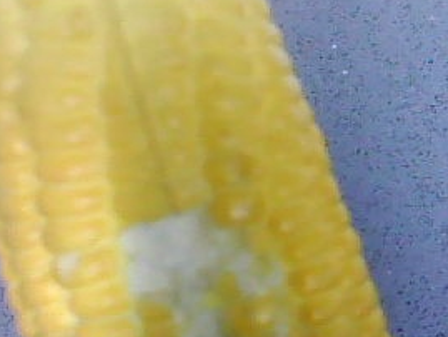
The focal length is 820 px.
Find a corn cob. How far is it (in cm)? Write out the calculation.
Position in the image: (189, 286)
Edges: (11, 299), (341, 202)
Size in pixels = √((341 − 11)² + (299 − 202)²) = 344 px
True size ≈ 4.2 cm
Depth = focal length × true size / size in pixels = 820 × 4.2 / 344 = 10.0 cm
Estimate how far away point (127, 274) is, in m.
0.093
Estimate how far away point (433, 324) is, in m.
0.424
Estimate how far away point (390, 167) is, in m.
0.473
